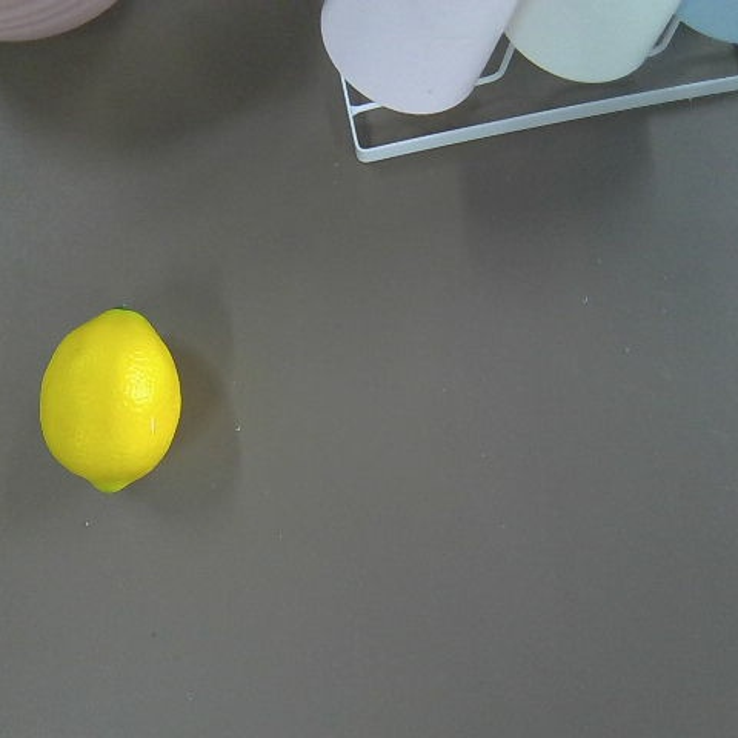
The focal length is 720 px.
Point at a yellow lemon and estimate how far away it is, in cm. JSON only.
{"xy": [111, 392], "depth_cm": 33.5}
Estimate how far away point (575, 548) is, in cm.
36.9
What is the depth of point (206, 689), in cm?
37.3
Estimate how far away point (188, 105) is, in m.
0.418
